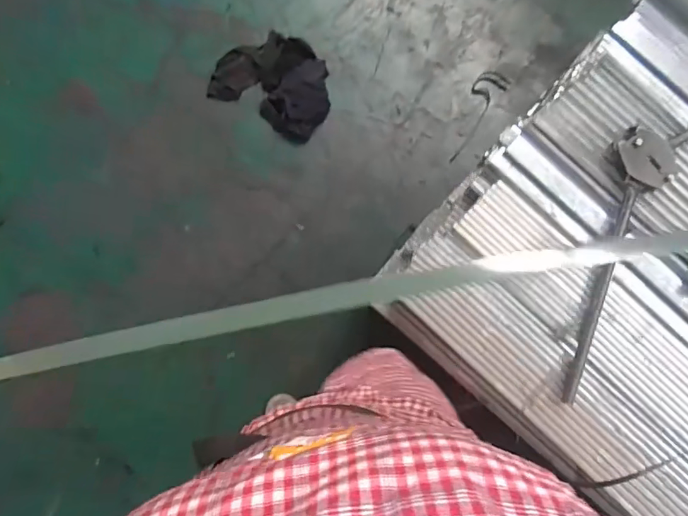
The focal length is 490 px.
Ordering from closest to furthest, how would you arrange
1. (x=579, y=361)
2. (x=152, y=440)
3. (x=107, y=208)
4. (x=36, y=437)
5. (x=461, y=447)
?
(x=461, y=447), (x=579, y=361), (x=36, y=437), (x=152, y=440), (x=107, y=208)

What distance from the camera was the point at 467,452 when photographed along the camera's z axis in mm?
240

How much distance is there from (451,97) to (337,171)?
0.392m

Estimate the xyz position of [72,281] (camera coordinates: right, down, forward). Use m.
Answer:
(-0.680, 0.059, 1.271)

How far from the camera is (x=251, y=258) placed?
130.2 centimetres

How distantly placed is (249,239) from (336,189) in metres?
0.267

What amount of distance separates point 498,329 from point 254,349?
688mm

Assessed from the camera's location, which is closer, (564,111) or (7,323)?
(564,111)

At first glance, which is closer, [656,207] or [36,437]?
[656,207]

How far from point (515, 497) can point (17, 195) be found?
1455mm

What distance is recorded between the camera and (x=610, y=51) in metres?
0.881

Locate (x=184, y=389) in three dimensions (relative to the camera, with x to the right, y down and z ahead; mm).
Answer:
(-391, 325, 1235)

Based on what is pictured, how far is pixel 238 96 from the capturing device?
1363 mm

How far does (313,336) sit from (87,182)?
72.2 cm

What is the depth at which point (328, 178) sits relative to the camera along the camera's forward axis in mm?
1335

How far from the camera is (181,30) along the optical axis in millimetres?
1380

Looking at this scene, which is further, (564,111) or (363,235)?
(363,235)

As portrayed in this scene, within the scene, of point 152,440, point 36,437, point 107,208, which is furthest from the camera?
point 107,208

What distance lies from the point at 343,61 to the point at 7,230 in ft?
3.262

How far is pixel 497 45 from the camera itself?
1.426m

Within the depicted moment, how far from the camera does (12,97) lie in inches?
53.17

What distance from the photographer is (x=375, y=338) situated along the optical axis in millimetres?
1072

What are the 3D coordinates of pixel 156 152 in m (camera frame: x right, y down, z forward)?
(-0.498, -0.281, 1.348)
